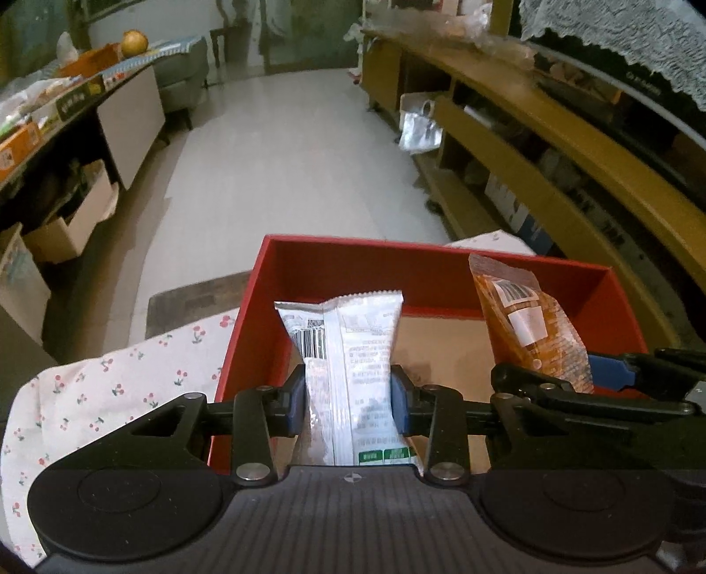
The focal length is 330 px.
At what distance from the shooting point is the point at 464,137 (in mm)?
524

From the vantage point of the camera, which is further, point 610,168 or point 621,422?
point 610,168

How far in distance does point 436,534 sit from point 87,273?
76.7 cm

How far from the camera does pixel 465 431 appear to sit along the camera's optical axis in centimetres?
7.6

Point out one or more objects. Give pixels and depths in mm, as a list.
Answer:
- red box (441, 274): 236 mm
- silver-white snack packet (348, 353): 138 mm

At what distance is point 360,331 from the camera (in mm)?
142

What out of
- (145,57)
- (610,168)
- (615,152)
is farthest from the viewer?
(145,57)

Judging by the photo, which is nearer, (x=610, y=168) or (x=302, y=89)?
(x=610, y=168)

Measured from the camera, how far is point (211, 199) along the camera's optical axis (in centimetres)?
85.2

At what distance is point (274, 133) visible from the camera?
1.136 m

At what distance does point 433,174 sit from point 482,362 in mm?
577

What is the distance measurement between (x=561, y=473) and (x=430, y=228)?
76.9 centimetres

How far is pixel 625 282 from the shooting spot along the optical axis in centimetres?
26.0

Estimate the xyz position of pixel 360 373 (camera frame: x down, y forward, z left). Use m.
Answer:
(0.031, 0.136, -0.003)

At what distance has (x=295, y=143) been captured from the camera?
1.075 meters

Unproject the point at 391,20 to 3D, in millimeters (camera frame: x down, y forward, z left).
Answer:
(-884, 766, -123)

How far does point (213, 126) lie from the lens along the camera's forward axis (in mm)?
1229

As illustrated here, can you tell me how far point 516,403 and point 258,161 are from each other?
1080 millimetres
